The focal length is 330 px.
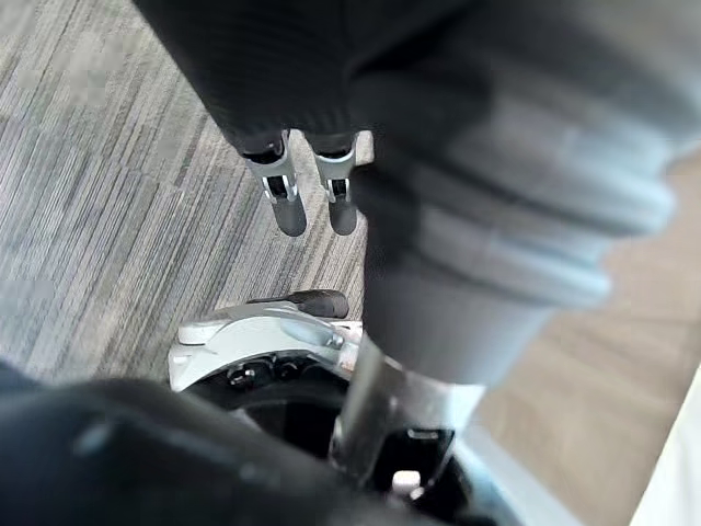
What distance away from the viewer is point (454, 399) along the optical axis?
0.063 meters

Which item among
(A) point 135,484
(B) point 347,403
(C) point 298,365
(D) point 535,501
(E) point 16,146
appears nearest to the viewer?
(A) point 135,484

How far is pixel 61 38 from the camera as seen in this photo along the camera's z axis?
479 mm

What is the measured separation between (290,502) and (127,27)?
68.9cm

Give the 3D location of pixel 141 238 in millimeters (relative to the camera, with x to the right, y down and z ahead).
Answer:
(-346, -56, 527)

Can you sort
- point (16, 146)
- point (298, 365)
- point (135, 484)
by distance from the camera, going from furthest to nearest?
point (16, 146) > point (298, 365) > point (135, 484)

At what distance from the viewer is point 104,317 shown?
0.527m

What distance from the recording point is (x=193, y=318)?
554 millimetres

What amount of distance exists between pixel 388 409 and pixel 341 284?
539mm

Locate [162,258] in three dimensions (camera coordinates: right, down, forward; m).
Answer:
(-0.319, -0.025, 0.536)

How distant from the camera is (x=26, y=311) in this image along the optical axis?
504mm

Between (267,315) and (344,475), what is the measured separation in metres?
0.125

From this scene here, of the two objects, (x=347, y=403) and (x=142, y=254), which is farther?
(x=142, y=254)

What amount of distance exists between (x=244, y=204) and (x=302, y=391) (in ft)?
1.625

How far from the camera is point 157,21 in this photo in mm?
60

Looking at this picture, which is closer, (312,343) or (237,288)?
(312,343)

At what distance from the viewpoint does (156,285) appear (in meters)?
0.539

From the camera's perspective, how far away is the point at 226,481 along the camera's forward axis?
0.054 meters

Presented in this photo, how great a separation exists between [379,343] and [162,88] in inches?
24.46

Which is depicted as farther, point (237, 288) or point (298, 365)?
point (237, 288)

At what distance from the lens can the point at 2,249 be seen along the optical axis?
49.0cm

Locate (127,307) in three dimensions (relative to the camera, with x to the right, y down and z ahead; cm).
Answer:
(-37.3, 5.4, 53.3)

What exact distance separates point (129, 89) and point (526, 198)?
0.647 m
